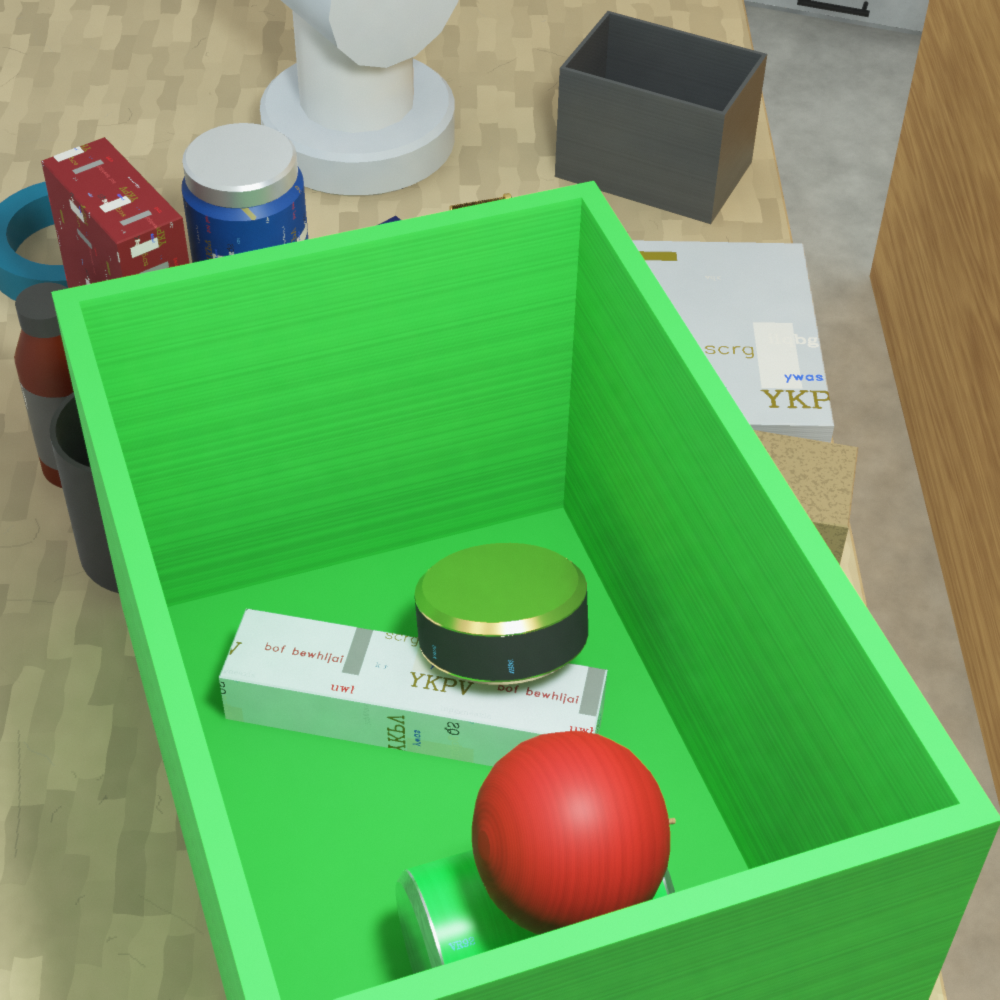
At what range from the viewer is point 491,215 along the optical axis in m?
0.824

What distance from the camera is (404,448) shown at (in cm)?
91.4

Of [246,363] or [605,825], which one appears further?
[246,363]

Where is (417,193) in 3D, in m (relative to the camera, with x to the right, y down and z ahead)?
(-0.056, -0.209, 1.194)

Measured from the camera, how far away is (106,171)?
944 mm

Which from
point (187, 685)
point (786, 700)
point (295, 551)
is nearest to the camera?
point (187, 685)

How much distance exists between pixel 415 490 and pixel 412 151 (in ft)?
1.075

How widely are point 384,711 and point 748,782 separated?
180 millimetres

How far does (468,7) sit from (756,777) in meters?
0.770

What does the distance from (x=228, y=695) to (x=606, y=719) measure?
19.1cm

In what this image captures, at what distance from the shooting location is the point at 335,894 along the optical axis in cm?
82.1

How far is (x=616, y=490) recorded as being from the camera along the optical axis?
2.922 feet

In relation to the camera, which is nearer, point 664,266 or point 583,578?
point 583,578

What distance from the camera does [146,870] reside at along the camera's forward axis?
83.2 cm

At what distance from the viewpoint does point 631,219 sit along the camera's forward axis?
1.178m

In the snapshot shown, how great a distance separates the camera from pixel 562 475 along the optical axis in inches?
38.29

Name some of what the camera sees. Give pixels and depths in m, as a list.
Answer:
- can [502, 613]: 0.834 m

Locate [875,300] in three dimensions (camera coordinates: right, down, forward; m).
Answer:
(0.513, -0.273, 2.395)
